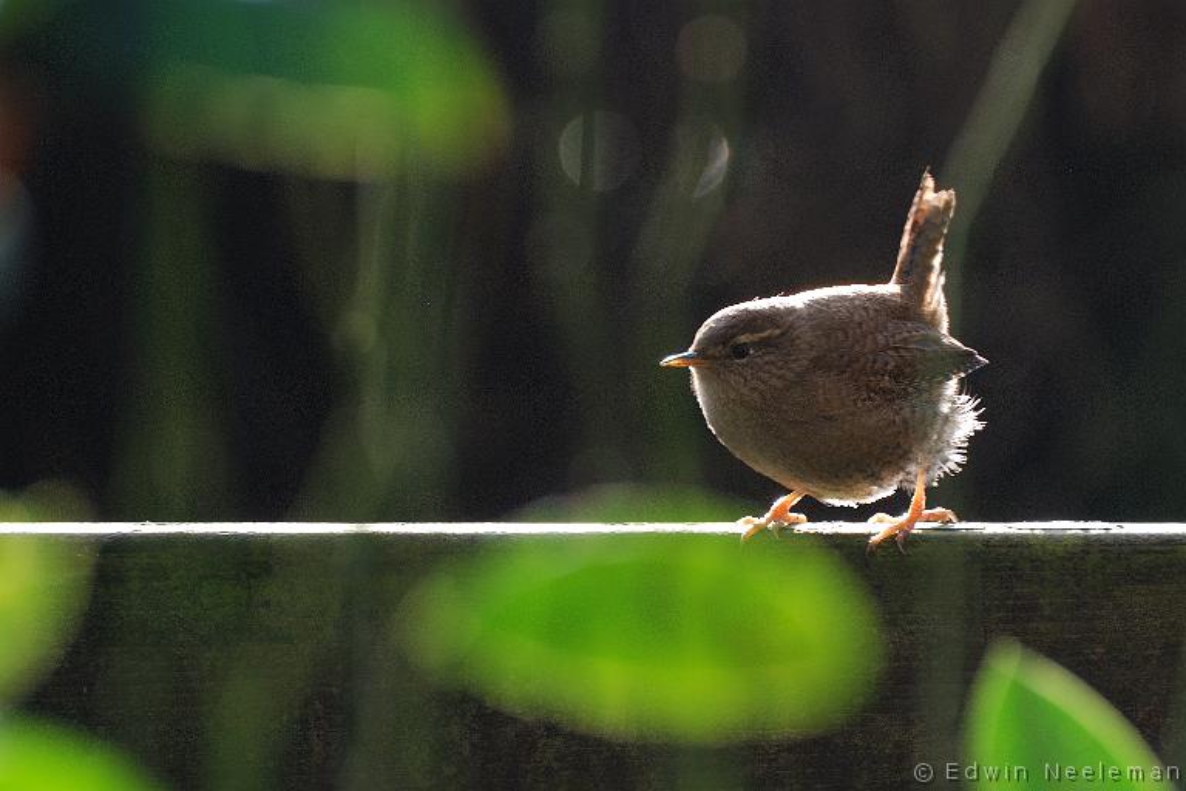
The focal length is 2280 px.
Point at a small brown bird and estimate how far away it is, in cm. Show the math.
Position in the image: (843, 383)
Opposite edges: (742, 519), (955, 207)
Span in the image = sqrt((955 - 742)^2 + (519 - 207)^2) = 378 px
Actual span ≈ 8.2 cm
Distance from the camera = focal length * actual span / span in the image = 2280 * 8.2 / 378 = 49.5 cm
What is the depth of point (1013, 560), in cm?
32.8
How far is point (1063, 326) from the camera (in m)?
0.581
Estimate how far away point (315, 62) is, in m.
0.241
